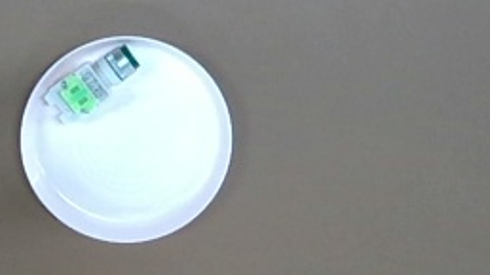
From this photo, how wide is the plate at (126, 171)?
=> 0.185 m
